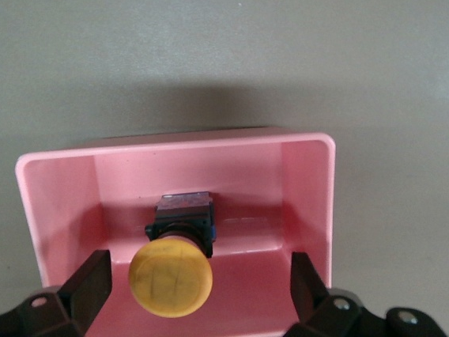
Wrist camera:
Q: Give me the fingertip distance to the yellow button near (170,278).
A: ~0.033 m.
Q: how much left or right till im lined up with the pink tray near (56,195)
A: 0.074 m to the left.
